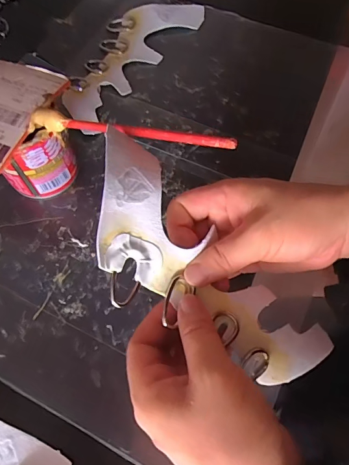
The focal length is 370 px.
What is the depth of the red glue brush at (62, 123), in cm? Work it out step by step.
Edge pixels: (29, 121), (234, 139)
Actual span parallel to the image plane ≈ 13.3 cm
Span in pixels = √((234 − 29)² + (139 − 121)²) = 206 px
Depth = focal length × actual span ÷ span in pixels = 370 × 13.3 ÷ 206 = 23.9 cm
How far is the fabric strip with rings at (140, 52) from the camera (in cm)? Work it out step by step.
Edge pixels: (73, 119), (193, 5)
Actual span parallel to the image plane ≈ 17.9 cm
Span in pixels = √((193 − 73)² + (119 − 5)²) = 166 px
Depth = focal length × actual span ÷ span in pixels = 370 × 17.9 ÷ 166 = 39.9 cm
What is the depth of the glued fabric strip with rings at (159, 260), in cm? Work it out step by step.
Edge pixels: (102, 199), (333, 349)
Actual span parallel to the image plane ≈ 17.4 cm
Span in pixels = √((333 − 102)² + (349 − 199)²) = 275 px
Depth = focal length × actual span ÷ span in pixels = 370 × 17.4 ÷ 275 = 23.4 cm
